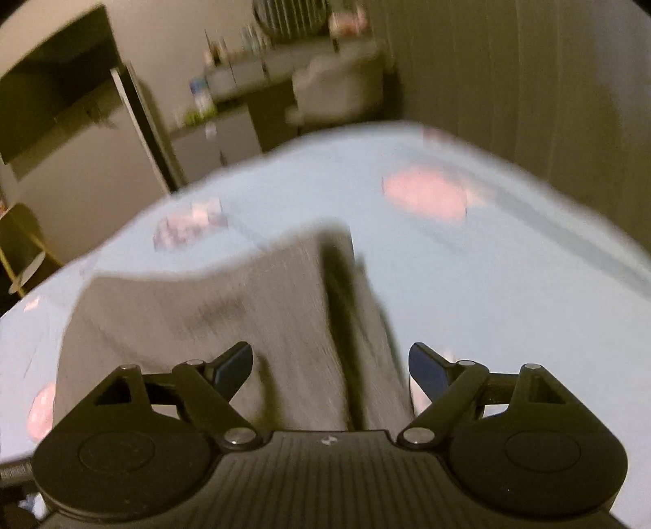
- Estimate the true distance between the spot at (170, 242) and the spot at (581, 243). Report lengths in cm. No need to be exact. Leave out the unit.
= 55
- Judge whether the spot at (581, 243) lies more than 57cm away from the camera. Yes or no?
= no
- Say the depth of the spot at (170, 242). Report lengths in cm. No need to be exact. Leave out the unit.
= 43
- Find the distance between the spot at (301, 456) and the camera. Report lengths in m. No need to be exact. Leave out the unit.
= 0.05
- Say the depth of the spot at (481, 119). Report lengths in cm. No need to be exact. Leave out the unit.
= 98
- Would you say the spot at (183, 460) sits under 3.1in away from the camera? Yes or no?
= yes
